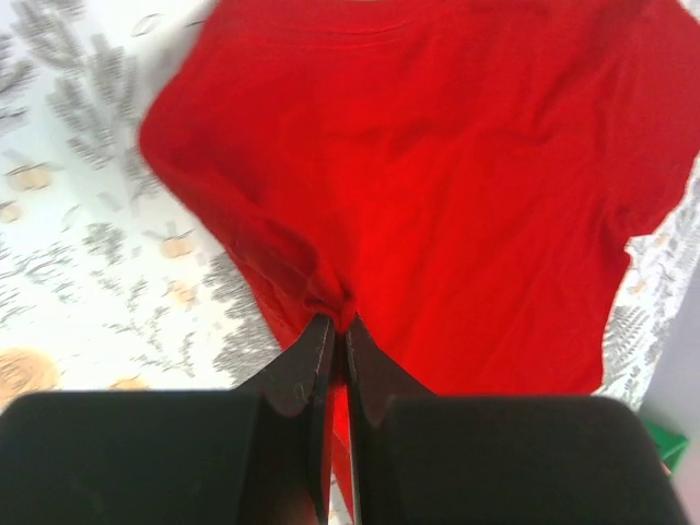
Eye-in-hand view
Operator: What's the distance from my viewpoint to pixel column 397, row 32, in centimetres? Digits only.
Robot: 22.3
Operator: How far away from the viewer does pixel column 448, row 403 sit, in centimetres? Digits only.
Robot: 3.4
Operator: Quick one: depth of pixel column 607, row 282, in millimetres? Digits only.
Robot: 417
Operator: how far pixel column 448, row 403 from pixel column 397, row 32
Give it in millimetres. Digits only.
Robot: 232
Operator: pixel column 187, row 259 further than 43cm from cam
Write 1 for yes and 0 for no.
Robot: 0
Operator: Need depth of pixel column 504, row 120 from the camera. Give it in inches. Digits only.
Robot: 11.0
